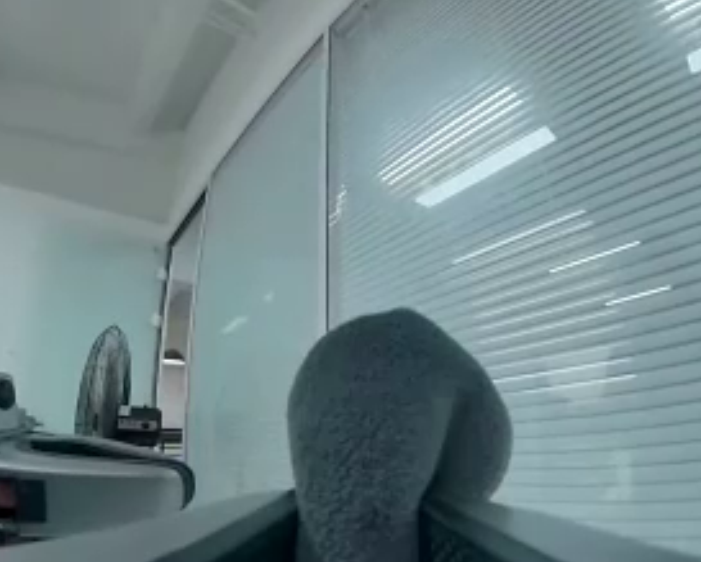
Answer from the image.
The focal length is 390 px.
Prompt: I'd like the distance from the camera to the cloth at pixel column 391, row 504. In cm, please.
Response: Maybe 8.5 cm.

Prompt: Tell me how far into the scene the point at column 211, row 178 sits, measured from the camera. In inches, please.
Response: Around 75.8 in.

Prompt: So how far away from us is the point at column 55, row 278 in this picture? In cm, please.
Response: Depth: 204.0 cm.

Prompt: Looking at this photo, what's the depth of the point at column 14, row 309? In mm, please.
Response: It's roughly 1848 mm from the lens.

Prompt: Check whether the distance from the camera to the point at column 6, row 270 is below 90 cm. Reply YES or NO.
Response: NO

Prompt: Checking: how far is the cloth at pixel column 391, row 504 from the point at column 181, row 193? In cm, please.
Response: roughly 274.5 cm

